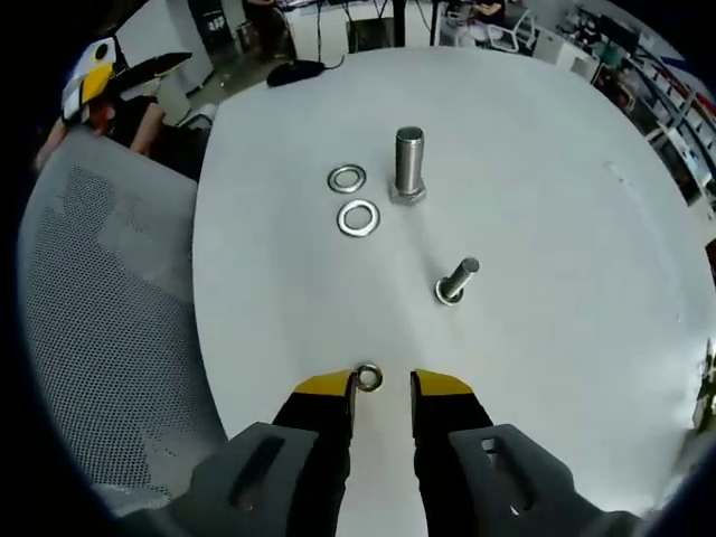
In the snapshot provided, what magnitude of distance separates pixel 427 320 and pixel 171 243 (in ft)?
0.907

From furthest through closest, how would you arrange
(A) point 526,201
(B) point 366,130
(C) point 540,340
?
1. (B) point 366,130
2. (A) point 526,201
3. (C) point 540,340

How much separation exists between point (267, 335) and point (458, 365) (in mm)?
142

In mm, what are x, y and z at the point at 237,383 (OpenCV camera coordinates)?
(-109, 94, 151)

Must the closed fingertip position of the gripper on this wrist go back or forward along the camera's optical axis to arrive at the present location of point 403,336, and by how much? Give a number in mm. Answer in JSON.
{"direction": "forward", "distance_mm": 30}

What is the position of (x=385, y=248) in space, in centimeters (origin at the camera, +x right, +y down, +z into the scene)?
(1.0, -1.4, 18.1)

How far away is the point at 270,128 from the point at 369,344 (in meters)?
0.298

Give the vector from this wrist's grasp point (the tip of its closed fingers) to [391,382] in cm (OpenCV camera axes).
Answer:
(0.1, 2.3, 1.9)

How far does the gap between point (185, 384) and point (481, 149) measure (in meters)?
0.394

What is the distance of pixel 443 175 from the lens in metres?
0.204

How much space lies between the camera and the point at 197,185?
24.1cm

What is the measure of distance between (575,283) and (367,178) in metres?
0.220

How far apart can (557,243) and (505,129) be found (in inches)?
6.52

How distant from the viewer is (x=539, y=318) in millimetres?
151

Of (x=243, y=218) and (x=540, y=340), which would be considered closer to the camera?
(x=540, y=340)

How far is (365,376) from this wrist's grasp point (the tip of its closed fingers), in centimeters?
3.3

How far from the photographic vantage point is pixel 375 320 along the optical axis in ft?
0.534

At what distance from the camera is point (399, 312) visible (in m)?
0.163

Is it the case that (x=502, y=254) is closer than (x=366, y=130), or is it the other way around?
(x=502, y=254)

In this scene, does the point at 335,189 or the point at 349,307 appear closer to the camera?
the point at 349,307

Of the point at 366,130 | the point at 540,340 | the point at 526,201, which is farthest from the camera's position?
the point at 366,130

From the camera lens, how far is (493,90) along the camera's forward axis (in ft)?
0.893

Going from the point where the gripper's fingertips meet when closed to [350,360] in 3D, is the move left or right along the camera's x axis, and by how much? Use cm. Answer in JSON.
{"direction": "left", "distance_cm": 2.7}

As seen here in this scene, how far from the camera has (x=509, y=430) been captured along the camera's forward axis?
52 millimetres

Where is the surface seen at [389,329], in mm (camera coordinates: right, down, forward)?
(12, 43, 160)

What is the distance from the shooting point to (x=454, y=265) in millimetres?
172

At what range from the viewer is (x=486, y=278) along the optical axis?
16.7 cm
